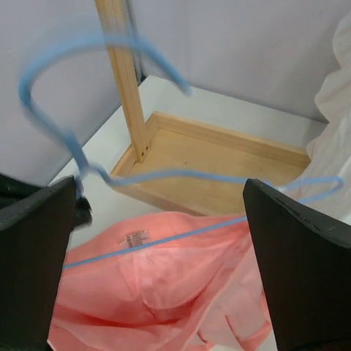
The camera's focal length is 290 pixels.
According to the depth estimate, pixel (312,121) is 28.9 in from the camera.
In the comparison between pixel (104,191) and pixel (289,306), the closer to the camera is pixel (289,306).
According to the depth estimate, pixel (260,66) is 27.0 in from the camera.
